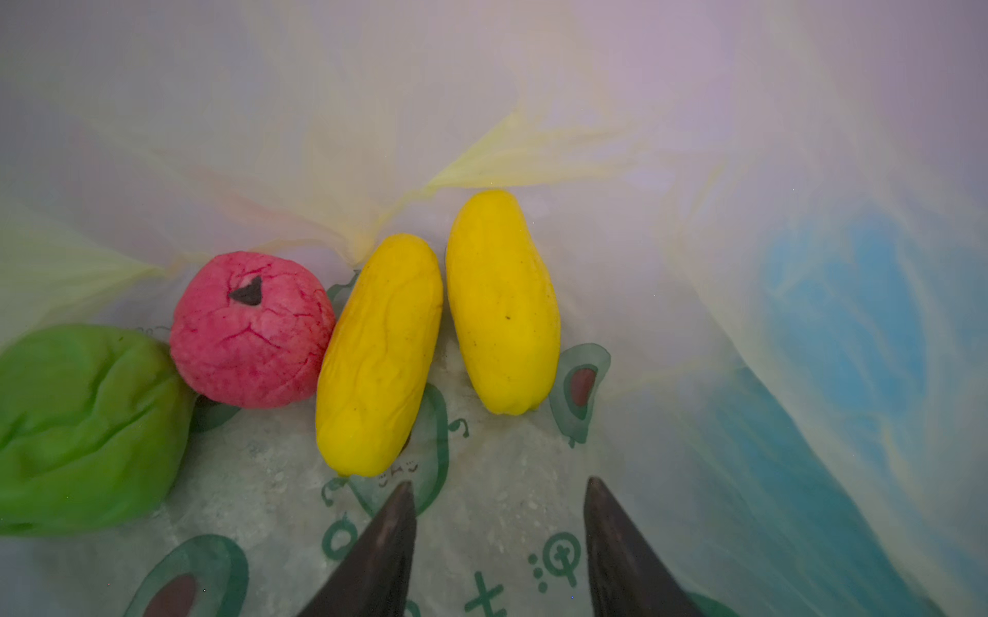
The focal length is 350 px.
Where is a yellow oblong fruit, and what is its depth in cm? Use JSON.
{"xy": [382, 343], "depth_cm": 15.3}
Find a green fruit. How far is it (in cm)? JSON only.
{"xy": [98, 399], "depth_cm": 12.4}
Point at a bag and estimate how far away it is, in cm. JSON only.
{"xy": [736, 155], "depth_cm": 31.9}
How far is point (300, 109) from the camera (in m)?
0.30
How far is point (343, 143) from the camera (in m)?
0.28
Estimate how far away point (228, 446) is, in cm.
17.1
